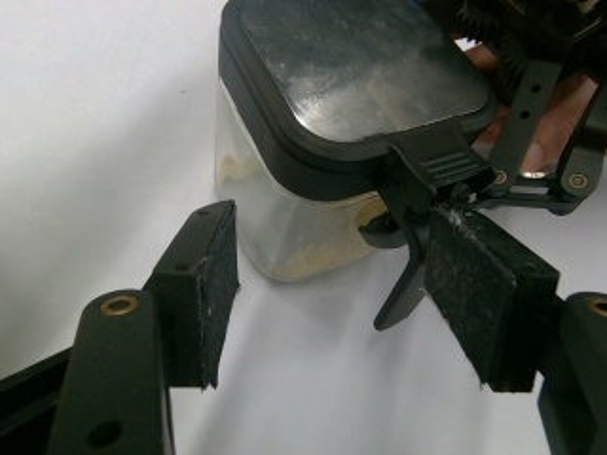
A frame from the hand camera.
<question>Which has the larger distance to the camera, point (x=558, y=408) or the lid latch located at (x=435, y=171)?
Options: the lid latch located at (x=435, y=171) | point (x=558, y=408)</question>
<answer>the lid latch located at (x=435, y=171)</answer>
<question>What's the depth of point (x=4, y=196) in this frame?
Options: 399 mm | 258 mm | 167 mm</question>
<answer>167 mm</answer>
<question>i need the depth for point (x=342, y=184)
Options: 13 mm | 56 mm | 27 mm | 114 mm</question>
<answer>114 mm</answer>
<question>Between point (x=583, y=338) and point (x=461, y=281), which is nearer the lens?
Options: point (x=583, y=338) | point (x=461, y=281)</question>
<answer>point (x=583, y=338)</answer>
